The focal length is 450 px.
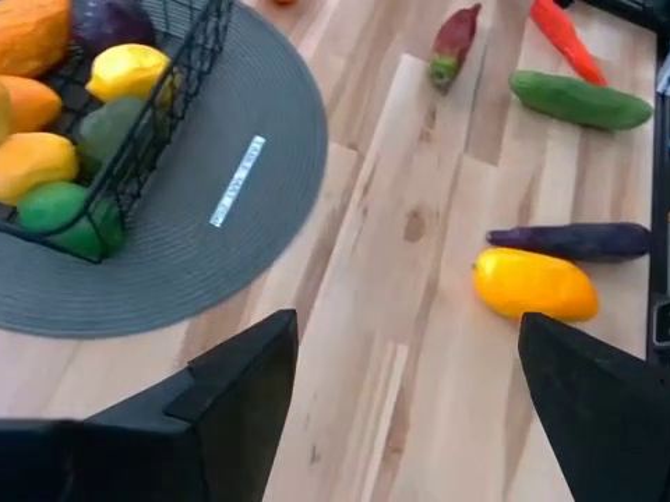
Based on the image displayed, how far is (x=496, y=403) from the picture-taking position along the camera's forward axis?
1.225 ft

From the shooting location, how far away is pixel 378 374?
0.37 meters

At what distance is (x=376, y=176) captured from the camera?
0.44 meters

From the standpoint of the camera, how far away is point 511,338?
15.57 inches

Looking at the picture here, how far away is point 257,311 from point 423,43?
1.161 ft

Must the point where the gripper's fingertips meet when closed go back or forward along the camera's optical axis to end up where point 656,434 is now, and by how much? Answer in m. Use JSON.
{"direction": "back", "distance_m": 0.049}

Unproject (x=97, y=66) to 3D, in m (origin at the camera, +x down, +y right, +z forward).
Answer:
(-0.151, -0.193, 0.388)

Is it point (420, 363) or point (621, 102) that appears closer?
point (420, 363)

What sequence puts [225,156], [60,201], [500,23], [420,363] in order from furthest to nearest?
[500,23], [225,156], [420,363], [60,201]

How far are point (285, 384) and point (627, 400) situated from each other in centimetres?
6.4

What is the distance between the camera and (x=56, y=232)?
26.0cm

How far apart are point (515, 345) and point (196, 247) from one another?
0.29m

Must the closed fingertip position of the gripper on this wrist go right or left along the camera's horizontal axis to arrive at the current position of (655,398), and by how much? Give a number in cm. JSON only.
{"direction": "right", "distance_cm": 2.6}

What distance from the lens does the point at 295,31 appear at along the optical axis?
1.595ft

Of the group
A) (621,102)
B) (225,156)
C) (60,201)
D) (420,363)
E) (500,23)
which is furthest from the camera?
(500,23)

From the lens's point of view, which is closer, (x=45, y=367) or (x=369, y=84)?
(x=45, y=367)

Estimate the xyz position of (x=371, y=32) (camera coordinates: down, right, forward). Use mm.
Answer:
(-243, 42, 501)

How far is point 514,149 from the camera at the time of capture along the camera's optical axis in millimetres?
471

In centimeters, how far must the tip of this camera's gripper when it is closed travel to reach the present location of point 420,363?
28.5

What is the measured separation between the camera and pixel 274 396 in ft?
0.29

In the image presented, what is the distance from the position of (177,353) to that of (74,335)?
2.94 inches

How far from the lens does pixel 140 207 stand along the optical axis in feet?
1.29

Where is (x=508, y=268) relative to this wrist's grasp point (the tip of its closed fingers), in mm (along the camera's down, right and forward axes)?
(-5, 129, 267)

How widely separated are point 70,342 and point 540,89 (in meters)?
0.50

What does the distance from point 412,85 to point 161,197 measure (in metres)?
0.28

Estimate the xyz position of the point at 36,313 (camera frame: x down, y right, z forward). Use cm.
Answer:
(4.6, -21.9, 35.4)

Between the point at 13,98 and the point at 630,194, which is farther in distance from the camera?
the point at 630,194
